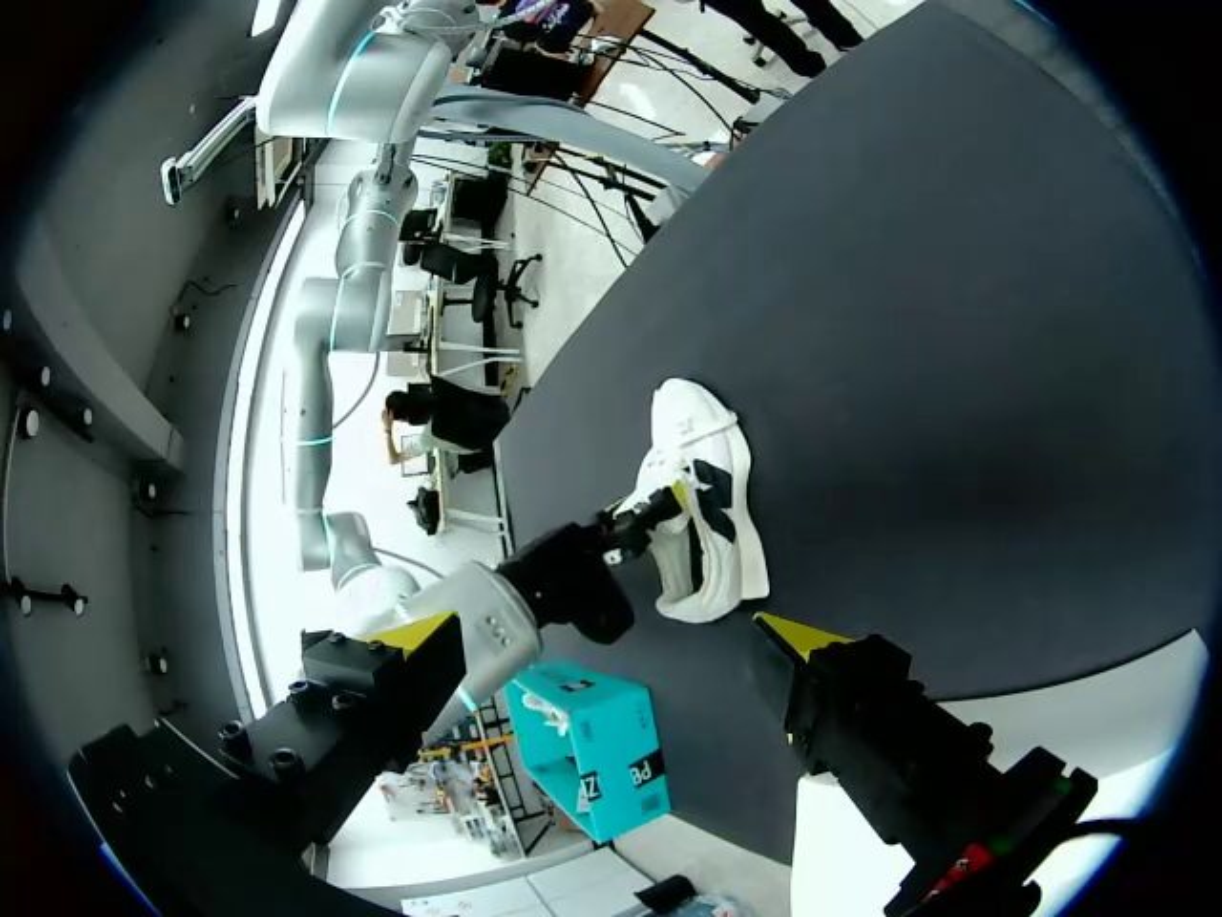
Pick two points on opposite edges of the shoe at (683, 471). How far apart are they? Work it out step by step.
Physical size ~ 28.9 cm
Opposite edges: (671, 381), (705, 621)
Size in pixels = sqrt((705 - 671)**2 + (621 - 381)**2) = 242 px
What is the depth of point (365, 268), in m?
0.51
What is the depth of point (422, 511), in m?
2.78
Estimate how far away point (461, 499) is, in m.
3.36
